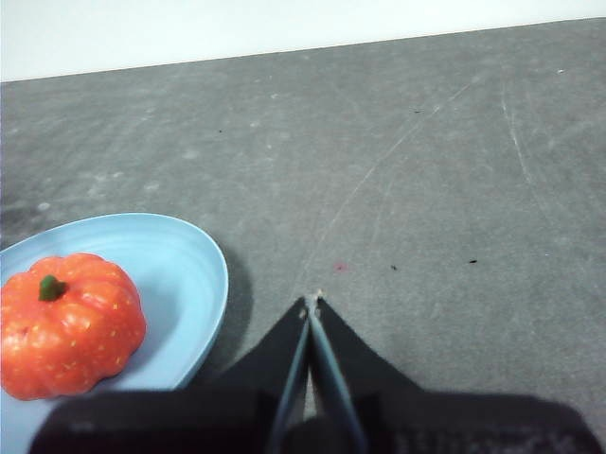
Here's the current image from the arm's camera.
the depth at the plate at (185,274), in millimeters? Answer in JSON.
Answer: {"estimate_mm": 302}
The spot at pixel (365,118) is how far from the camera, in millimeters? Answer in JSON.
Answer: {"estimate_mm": 476}
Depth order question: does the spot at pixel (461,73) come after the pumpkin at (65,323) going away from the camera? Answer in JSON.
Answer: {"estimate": true}
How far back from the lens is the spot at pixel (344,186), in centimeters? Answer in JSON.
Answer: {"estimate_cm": 37.4}
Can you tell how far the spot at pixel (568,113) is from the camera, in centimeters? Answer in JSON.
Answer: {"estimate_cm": 42.8}
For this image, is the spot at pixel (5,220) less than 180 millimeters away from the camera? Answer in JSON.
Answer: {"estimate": false}
